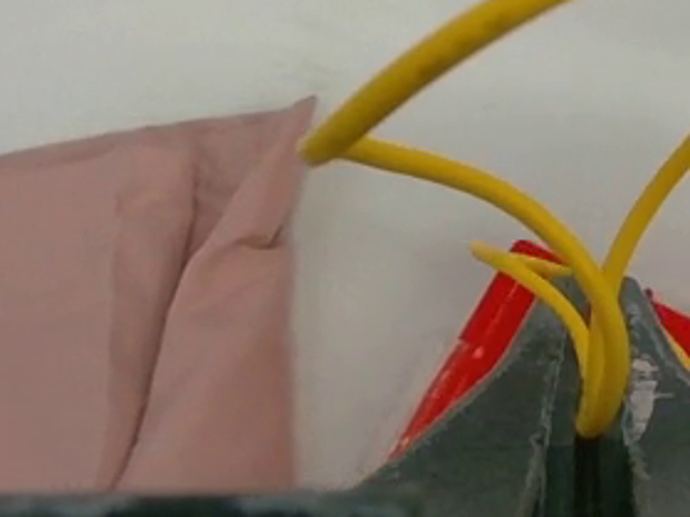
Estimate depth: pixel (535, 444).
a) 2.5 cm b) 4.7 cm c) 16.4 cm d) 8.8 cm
d)
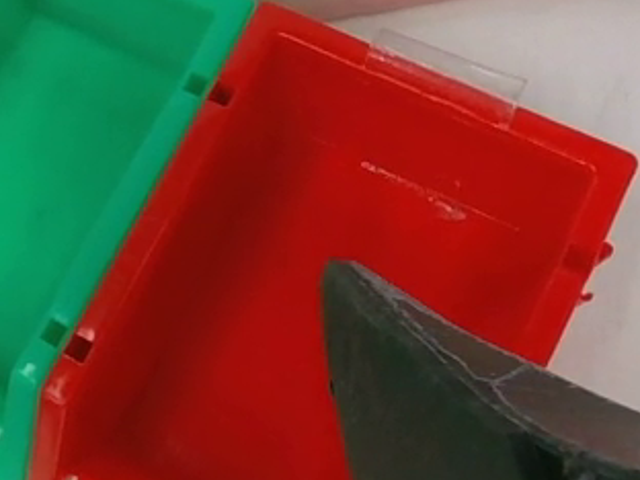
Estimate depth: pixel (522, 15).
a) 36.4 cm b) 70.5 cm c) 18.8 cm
a)
